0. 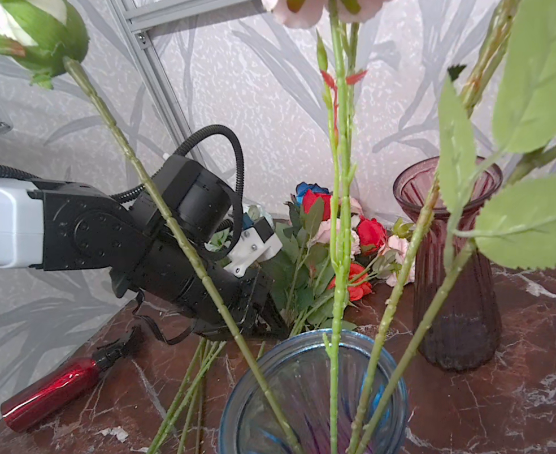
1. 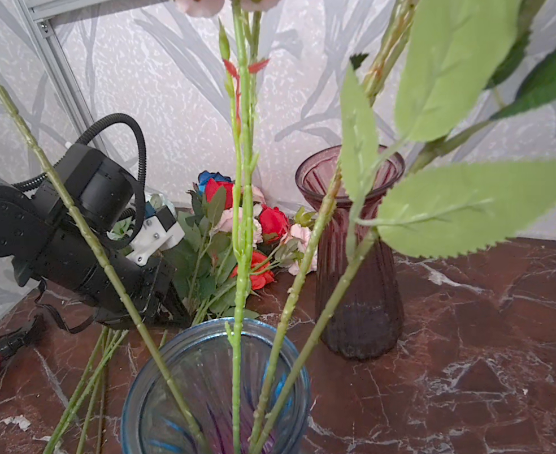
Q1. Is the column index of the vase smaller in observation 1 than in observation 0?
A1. yes

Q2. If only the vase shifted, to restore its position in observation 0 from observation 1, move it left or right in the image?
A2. right

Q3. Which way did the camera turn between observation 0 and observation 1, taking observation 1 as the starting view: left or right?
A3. left

